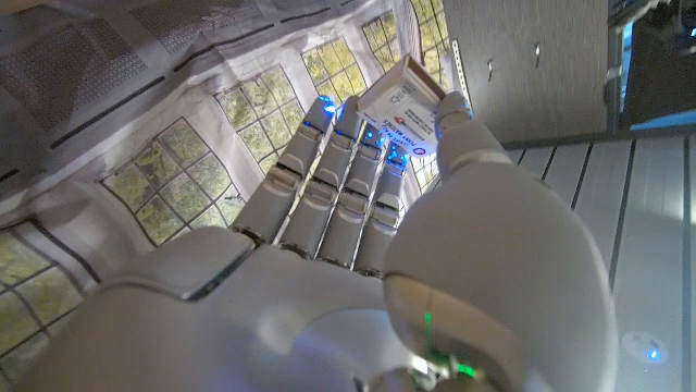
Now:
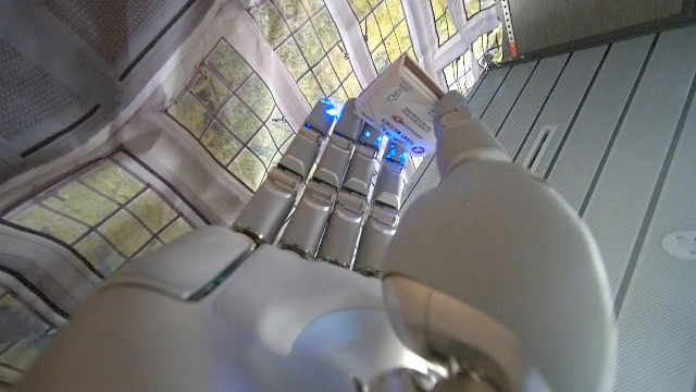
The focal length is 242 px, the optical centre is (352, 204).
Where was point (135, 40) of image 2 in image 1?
[81, 111]
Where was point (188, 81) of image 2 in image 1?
[136, 153]
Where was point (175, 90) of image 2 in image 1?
[118, 162]
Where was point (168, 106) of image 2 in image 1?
[105, 176]
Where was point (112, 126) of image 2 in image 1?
[27, 194]
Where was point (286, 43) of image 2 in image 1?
[251, 126]
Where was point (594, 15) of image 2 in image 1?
[540, 123]
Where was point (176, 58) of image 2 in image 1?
[127, 130]
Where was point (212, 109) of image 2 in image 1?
[156, 184]
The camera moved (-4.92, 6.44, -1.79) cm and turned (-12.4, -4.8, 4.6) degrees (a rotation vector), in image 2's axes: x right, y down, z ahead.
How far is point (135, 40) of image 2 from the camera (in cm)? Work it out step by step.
In image 1: (81, 111)
Lens distortion: small, but non-square pixels can throw off triangulation
Depth by eye: about 39.7 cm
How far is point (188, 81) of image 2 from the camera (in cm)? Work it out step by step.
In image 1: (136, 153)
Lens distortion: small, but non-square pixels can throw off triangulation
Depth by eye: about 44.6 cm
